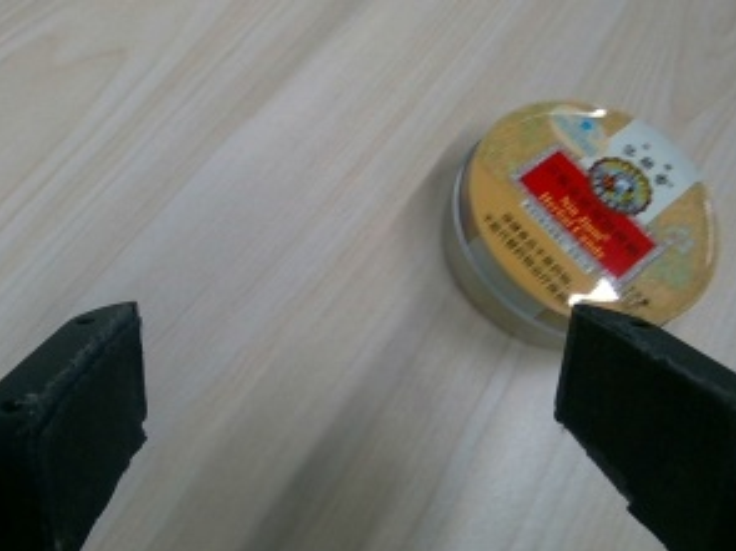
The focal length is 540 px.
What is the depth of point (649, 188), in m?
0.15
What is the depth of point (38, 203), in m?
0.16
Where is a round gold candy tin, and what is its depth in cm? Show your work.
Position in the image: (582, 225)
Edge pixels: (448, 245), (704, 191)
Size in the image = √((704 - 448)² + (245 - 191)²) = 262 px
Real size ≈ 7.3 cm
Depth = focal length × real size / size in the image = 540 × 7.3 / 262 = 15.0 cm
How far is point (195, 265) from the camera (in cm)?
15.4
